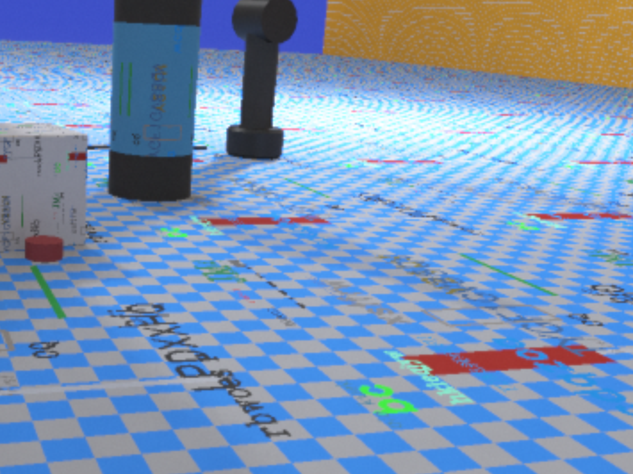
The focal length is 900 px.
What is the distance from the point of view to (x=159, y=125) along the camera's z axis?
76.5 centimetres

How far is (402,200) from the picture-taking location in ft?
2.907

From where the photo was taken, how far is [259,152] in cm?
107.4

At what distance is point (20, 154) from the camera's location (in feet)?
1.854

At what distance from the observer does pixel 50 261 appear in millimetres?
559

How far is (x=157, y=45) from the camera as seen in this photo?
749 mm

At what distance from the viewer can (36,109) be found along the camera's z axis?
1450mm

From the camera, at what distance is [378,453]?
1.137 ft

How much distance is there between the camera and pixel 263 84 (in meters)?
1.071
